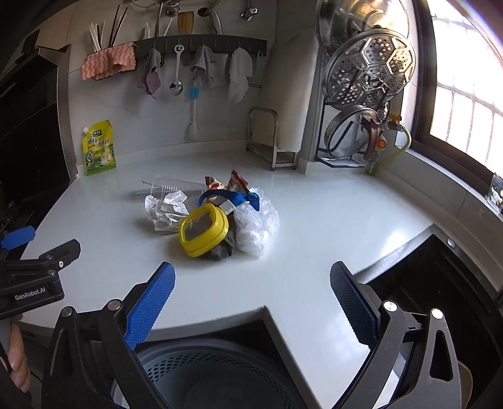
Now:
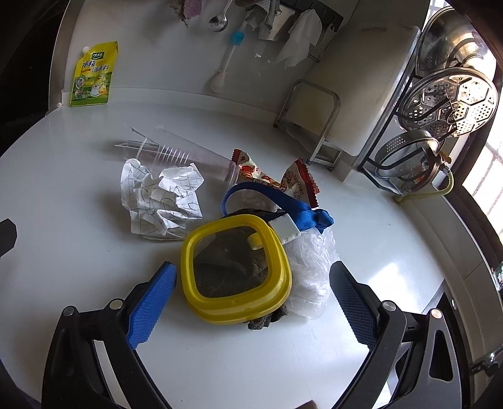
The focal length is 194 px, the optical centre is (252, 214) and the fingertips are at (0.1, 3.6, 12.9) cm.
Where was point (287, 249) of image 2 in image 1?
[231, 216]
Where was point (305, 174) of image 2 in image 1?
[237, 177]
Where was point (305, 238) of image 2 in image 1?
[239, 208]
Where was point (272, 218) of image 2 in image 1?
[221, 203]
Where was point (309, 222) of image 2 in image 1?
[241, 200]
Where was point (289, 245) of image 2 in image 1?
[232, 214]
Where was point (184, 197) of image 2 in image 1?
[177, 206]
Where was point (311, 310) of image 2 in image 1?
[251, 246]
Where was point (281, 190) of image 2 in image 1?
[228, 190]
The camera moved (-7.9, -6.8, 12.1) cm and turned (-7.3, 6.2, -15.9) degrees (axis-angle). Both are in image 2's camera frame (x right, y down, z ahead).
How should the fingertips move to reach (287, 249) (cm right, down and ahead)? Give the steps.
Match in image 1: (231, 216)
Lens distortion: small
With the camera's turn undone = (231, 216) rotated by (7.3, -6.2, 15.9) degrees = (213, 182)
Shift in x = 213 - 287 = -74 px
Pixels from centre = 213 - 252 = -39 px
Depth = (focal length * move right - pixels from centre * move ahead) / shift = (194 * (-7.9) - (-39) * 12.1) / (-74) = (-1532.6 - (-471.9)) / (-74) = -1060.7 / (-74) = 14.3 cm
Right of the camera = (x - centre x) * depth / focal length = (287 - 252) * 14.3 / 194 = 2.6 cm
Down from the camera = (y - centre y) * depth / focal length = (249 - 214) * 14.3 / 194 = 2.6 cm
From the fingertips = (right, down, depth) - fingertips = (2.6, 2.6, 14.3) - (0.1, 3.6, 12.9) = (2.5, -1.0, 1.4) cm
Between the fingers? no
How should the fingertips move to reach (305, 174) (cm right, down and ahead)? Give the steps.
Match in image 1: (237, 177)
Lens distortion: small
With the camera's turn undone = (237, 177) rotated by (7.3, -6.2, 15.9) degrees = (230, 144)
Shift in x = 230 - 305 = -75 px
Pixels from centre = 230 - 252 = -22 px
Depth = (focal length * move right - pixels from centre * move ahead) / shift = (194 * (-7.9) - (-22) * 12.1) / (-75) = (-1532.6 - (-266.2)) / (-75) = -1266.4 / (-75) = 16.9 cm
Right of the camera ≈ 4.8 cm
Down from the camera ≈ -3.6 cm
From the fingertips = (right, down, depth) - fingertips = (4.8, -3.6, 16.9) - (0.1, 3.6, 12.9) = (4.7, -7.2, 4.0) cm
Between the fingers? no
